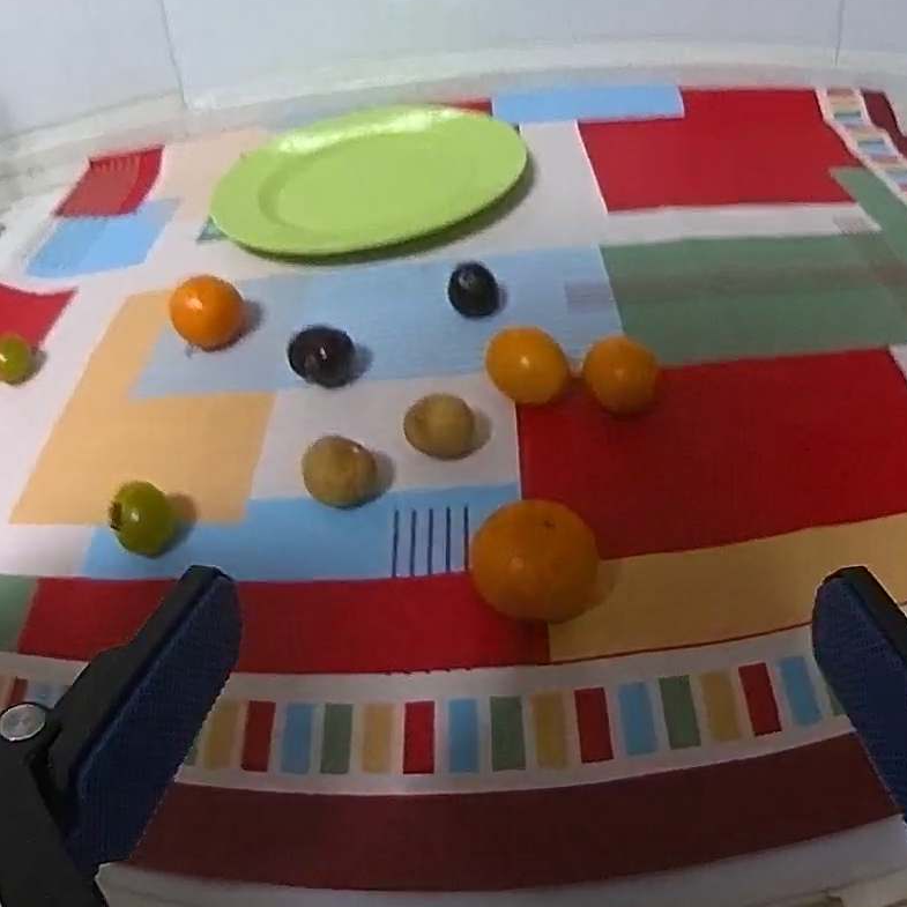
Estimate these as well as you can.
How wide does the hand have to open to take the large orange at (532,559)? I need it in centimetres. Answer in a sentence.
My estimate is 4.1 centimeters.
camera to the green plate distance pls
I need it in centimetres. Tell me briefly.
Looks like 47.8 centimeters.
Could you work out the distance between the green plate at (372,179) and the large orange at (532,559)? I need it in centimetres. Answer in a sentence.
I get 34.5 centimeters.
